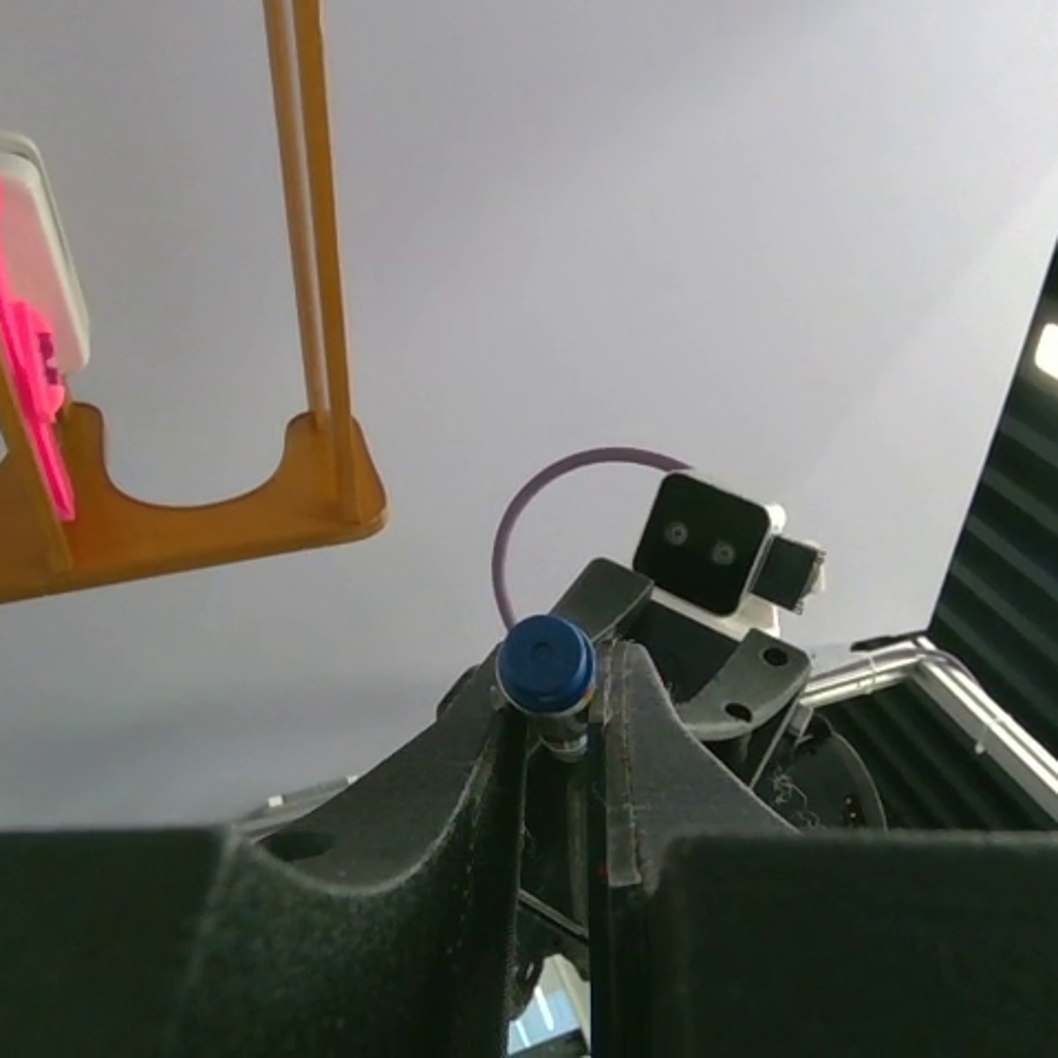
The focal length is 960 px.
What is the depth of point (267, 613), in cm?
75.9
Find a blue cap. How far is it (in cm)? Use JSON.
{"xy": [545, 655], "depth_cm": 11.5}
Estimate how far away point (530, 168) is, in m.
0.659
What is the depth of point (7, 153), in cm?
39.6
